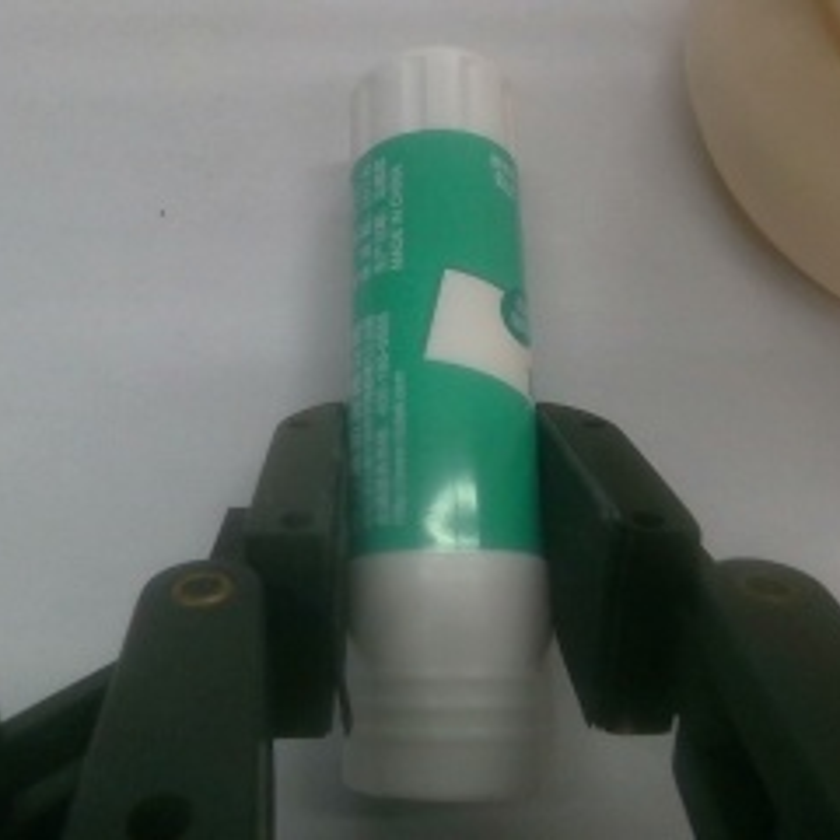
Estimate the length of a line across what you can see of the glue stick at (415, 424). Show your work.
True span ≈ 2.1 cm
Endpoints: (350, 423), (532, 426)
Span in pixels = √((532 − 350)² + (426 − 423)²) = 182 px
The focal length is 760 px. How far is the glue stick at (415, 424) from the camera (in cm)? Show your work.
Depth = focal length × true span / span in pixels = 760 × 2.1 / 182 = 8.8 cm
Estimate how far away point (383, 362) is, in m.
0.09
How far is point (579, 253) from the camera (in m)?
0.13
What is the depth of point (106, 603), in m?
0.11
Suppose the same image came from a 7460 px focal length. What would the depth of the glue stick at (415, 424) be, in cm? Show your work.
Depth = focal length × true span / span in pixels = 7460 × 2.1 / 182 = 86.1 cm
